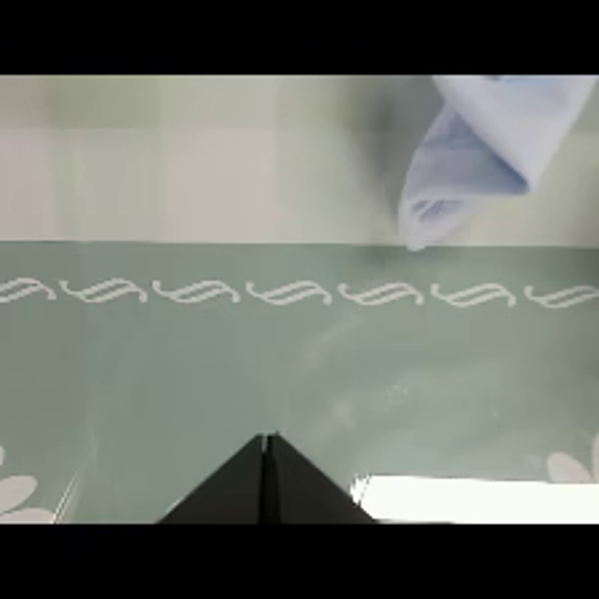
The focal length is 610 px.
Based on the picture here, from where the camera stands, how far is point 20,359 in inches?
10.34

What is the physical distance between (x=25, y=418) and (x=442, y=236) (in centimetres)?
19.5

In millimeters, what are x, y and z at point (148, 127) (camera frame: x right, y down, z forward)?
(-42, -77, 228)

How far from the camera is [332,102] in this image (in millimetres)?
226

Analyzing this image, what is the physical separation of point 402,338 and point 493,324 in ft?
0.12

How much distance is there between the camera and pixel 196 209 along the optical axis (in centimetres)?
24.0

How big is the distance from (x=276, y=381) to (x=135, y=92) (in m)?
0.13

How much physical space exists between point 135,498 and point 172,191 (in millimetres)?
145

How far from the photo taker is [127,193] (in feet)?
0.78

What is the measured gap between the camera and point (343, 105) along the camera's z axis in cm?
22.6

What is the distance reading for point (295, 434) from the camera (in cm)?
27.7

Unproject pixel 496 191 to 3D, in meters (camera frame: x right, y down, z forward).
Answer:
(0.091, -0.055, 0.238)

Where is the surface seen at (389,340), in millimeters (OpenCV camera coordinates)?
(55, 3, 261)

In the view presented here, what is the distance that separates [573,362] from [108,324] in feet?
0.65

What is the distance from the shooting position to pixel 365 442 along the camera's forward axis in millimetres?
279

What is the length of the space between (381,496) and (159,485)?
105 mm

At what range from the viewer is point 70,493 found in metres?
0.29

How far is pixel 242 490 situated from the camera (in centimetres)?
14.9
